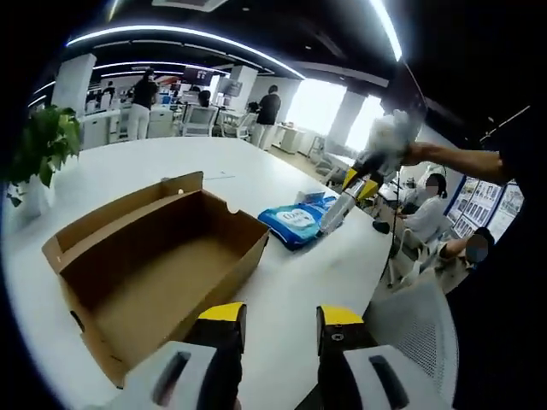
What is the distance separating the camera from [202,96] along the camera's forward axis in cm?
187.1

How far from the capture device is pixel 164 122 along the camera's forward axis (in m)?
2.040

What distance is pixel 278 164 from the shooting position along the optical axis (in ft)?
2.961

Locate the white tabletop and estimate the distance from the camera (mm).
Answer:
[155, 163], 515 mm

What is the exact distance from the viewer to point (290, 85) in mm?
4100

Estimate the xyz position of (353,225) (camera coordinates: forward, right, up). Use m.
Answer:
(0.610, 0.258, -0.014)

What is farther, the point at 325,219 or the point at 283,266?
the point at 283,266

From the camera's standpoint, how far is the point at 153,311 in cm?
18.0

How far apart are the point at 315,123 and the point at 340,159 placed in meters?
2.764

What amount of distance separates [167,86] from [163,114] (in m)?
3.612

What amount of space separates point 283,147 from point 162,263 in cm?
448.1

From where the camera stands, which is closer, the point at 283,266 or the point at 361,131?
the point at 283,266

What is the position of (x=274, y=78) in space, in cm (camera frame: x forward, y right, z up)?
(417.5, -20.4, 432.7)

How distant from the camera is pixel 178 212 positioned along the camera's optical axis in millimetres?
276

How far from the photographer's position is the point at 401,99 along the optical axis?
599 millimetres

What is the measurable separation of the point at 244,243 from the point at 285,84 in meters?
5.563

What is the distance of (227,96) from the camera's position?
283.5 cm

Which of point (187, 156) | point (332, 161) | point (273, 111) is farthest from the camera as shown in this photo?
point (273, 111)
